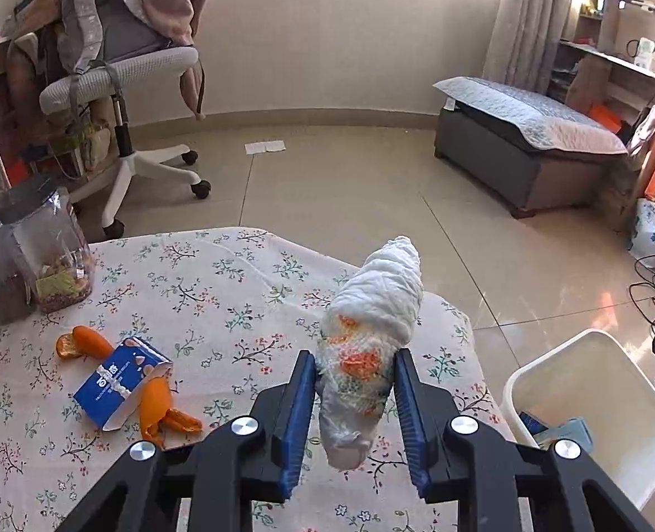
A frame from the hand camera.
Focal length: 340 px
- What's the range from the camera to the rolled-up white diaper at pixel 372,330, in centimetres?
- ~12.1 centimetres
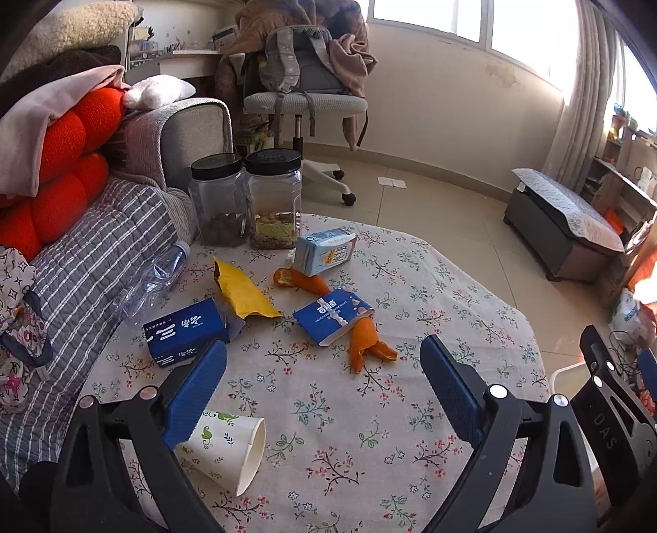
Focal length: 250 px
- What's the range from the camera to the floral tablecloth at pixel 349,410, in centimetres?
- ~25.1 centimetres
